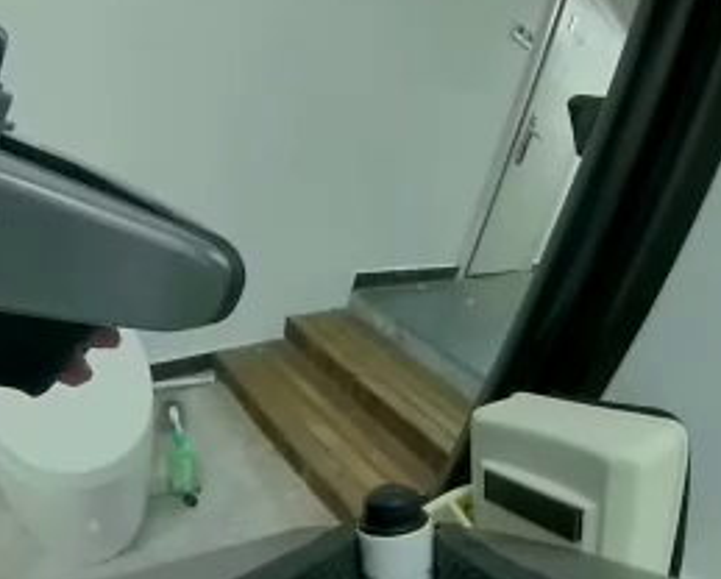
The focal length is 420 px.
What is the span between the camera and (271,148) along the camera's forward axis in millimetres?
1501

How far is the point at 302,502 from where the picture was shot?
49.37 inches

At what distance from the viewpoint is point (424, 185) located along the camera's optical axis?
2.137 meters

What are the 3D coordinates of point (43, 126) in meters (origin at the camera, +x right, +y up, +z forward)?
(-0.871, 0.450, 0.982)

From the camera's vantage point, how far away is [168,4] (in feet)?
3.438

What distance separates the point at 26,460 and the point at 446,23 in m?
2.118

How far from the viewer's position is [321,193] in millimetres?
1746

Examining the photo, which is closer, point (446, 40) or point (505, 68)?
point (446, 40)

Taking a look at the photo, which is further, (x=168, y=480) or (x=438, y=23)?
(x=438, y=23)

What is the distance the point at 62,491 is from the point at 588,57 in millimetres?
3617

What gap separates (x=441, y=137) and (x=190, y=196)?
4.175 feet

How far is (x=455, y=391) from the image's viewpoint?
1672mm

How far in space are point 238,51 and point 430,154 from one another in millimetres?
1097

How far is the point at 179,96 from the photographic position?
120.6 cm

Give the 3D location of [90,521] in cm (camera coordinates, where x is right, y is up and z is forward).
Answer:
(-60.0, -49.9, 76.9)

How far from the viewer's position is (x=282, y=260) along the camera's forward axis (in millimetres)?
1769

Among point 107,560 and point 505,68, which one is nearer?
point 107,560

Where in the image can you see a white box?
[580,471]
